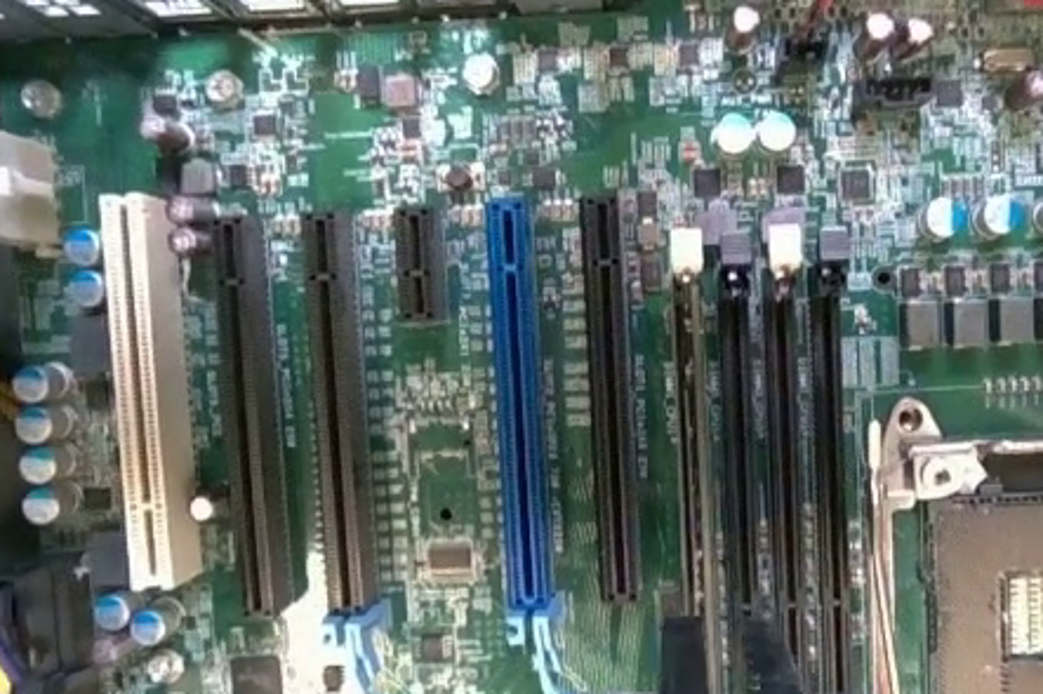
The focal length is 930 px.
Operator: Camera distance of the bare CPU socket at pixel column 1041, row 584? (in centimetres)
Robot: It's 21.2 centimetres away.
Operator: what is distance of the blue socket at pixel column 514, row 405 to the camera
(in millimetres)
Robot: About 204 millimetres from the camera.
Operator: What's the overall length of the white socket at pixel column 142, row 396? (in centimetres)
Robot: It comes to about 8.5 centimetres.
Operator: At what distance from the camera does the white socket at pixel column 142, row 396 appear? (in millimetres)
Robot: Estimated at 196 millimetres.
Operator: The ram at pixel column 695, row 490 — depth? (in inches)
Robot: 8.3 inches from the camera.
